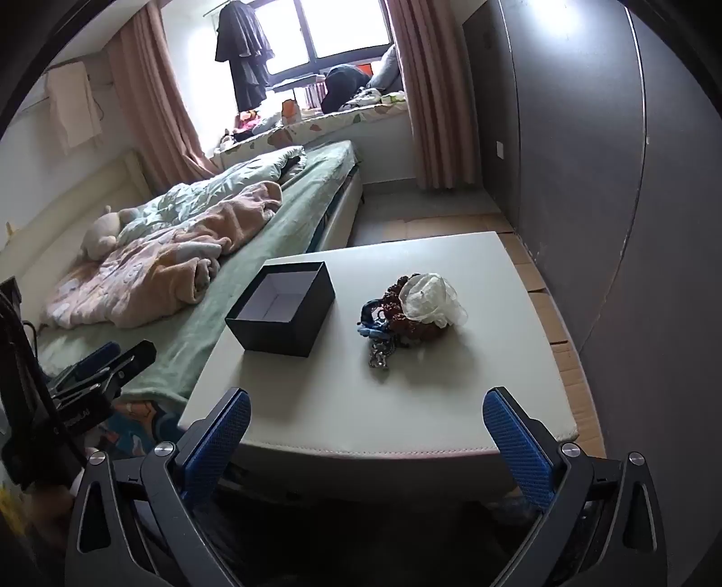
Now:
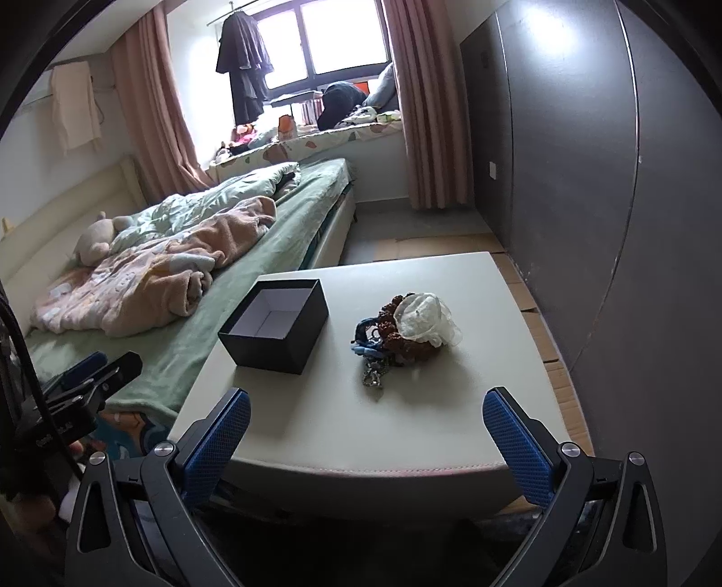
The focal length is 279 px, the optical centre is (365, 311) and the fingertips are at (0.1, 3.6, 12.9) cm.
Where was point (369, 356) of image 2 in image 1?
[374, 337]
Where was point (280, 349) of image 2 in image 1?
[286, 332]
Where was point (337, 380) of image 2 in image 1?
[343, 362]
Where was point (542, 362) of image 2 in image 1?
[548, 344]
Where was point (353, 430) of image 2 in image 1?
[358, 412]
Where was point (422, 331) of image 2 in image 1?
[428, 312]
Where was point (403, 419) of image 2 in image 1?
[408, 400]
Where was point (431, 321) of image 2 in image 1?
[435, 301]
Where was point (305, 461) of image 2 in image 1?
[312, 443]
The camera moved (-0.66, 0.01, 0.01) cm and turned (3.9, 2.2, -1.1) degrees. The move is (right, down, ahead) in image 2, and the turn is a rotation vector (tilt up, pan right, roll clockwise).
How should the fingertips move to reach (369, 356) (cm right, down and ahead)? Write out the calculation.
Match in image 1: (374, 337)
Lens distortion: small
Corrected for the turn = (374, 337) rotated by (-3.9, -2.2, 1.1) degrees = (363, 356)
Disparity in x = 363 − 369 = -6 px, too small to triangulate
Estimated depth ≈ 30.2 cm
Right of the camera = (x − centre x) × depth ÷ focal length = (369 − 365) × 30.2 ÷ 279 = 0.4 cm
Down from the camera = (y − centre y) × depth ÷ focal length = (356 − 311) × 30.2 ÷ 279 = 4.9 cm
Offset = (right, down, depth) − fingertips = (0.4, 4.9, 30.2) − (0.1, 3.6, 12.9) = (0.3, 1.3, 17.3) cm
Would closing now pinch that exact spot? no
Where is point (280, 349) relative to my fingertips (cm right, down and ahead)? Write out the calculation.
Match in image 1: (286, 332)
Lens distortion: small
Corrected for the turn = (286, 332) rotated by (-3.9, -2.2, 1.1) degrees = (273, 350)
Disparity in x = 273 − 280 = -7 px, too small to triangulate
Estimated depth ≈ 29.4 cm
Right of the camera ≈ -9.3 cm
Down from the camera ≈ 4.2 cm
Offset = (right, down, depth) − fingertips = (-9.3, 4.2, 29.4) − (0.1, 3.6, 12.9) = (-9.4, 0.6, 16.5) cm
Would closing now pinch that exact spot? no
